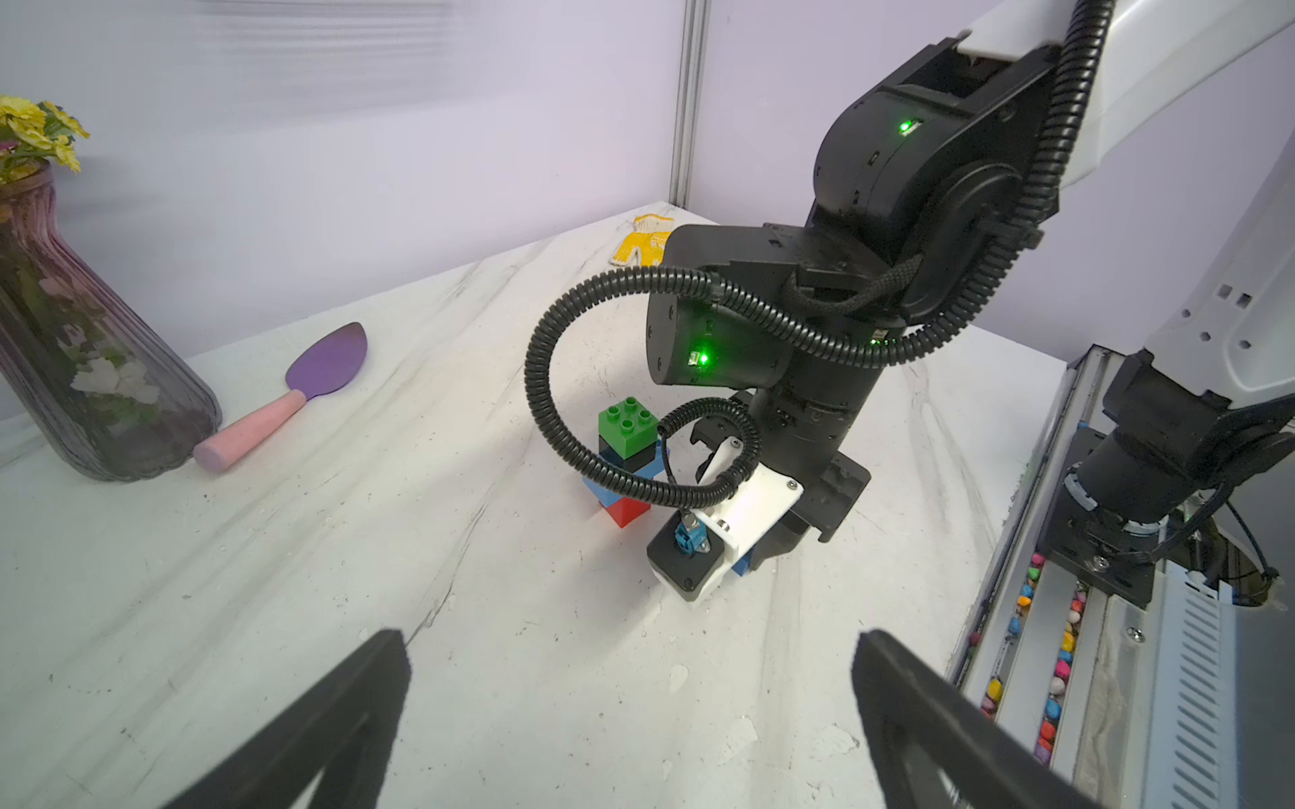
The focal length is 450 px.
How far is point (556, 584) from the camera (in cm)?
33.6
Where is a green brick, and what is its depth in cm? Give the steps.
Pixel: (627, 425)
Endpoints: (605, 440), (651, 414)
Span in the image = sqrt((651 - 605)^2 + (440 - 414)^2) = 53 px
True span ≈ 3.8 cm
Depth = focal length * true span / span in the image = 450 * 3.8 / 53 = 32.3 cm
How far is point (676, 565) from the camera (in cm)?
24.8
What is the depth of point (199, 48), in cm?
41.8
